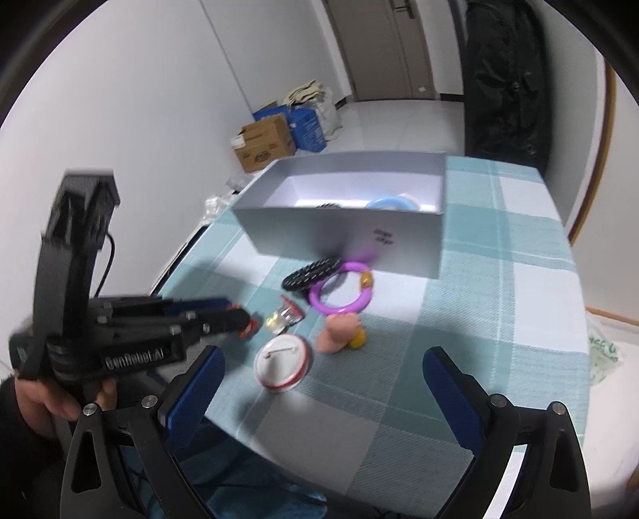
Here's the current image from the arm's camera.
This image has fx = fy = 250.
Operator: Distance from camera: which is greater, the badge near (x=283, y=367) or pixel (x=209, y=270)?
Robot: pixel (x=209, y=270)
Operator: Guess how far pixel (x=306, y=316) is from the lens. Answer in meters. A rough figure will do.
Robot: 0.19 m.
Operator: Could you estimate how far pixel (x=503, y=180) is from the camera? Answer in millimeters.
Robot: Looks like 226 mm.
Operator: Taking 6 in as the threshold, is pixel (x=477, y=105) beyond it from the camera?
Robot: Yes
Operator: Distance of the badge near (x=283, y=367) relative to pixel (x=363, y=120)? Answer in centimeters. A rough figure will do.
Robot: Close to 196 cm.
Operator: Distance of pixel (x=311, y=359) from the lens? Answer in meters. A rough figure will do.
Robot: 0.17 m from the camera.
